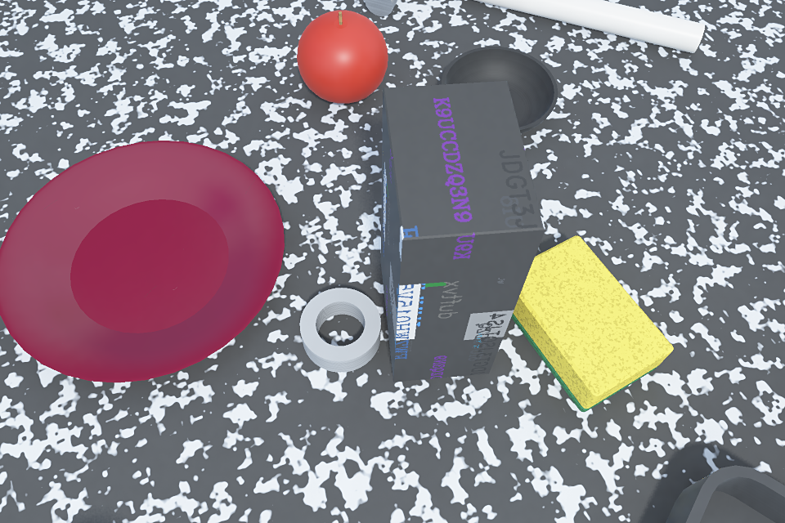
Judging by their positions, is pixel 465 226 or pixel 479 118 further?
pixel 479 118

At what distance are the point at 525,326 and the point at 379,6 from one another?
332mm

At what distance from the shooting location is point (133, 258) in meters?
0.478

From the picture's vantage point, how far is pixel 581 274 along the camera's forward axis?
0.445m

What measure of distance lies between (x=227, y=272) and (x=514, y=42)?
33.0cm

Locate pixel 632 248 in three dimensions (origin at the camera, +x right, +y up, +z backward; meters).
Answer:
(0.176, 0.009, -0.495)

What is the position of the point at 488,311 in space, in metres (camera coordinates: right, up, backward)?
(0.051, -0.027, -0.361)

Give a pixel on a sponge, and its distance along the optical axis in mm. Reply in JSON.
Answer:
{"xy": [586, 324], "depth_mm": 426}

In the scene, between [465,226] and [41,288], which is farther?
[41,288]

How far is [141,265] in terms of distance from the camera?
18.70 inches

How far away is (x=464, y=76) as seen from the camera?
56.4cm

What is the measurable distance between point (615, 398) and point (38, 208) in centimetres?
41.6

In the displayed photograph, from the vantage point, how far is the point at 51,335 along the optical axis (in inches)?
17.12

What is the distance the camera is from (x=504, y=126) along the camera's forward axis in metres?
0.324

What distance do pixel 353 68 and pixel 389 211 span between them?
0.201 m

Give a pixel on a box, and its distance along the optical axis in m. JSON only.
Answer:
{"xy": [453, 225], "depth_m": 0.294}

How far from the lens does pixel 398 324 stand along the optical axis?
0.364 metres

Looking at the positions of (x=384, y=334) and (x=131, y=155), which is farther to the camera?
(x=131, y=155)

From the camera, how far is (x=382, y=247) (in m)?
0.449
